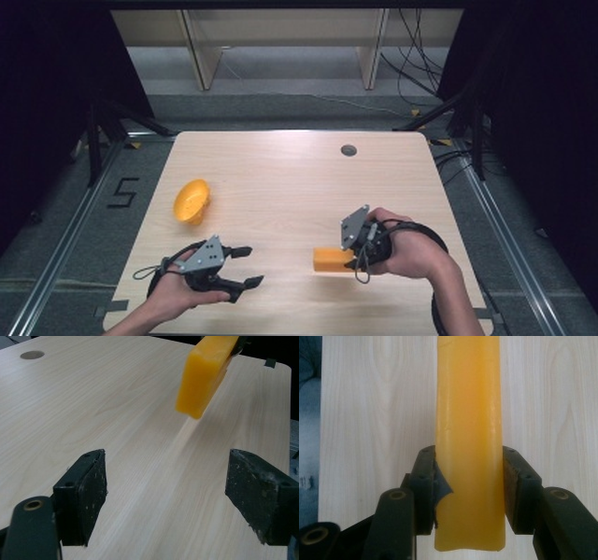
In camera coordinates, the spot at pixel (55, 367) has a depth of 0.400 metres.
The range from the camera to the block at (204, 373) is 0.177 metres.
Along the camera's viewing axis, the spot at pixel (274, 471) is 0.076 metres out.
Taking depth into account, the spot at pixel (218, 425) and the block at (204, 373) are 0.135 metres apart.
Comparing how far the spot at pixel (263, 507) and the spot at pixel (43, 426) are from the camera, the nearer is the spot at pixel (263, 507).
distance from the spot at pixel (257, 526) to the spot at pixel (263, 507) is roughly 0.009 metres
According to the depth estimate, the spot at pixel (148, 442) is 0.265 metres from the camera.
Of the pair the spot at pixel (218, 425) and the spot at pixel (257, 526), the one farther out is the spot at pixel (218, 425).
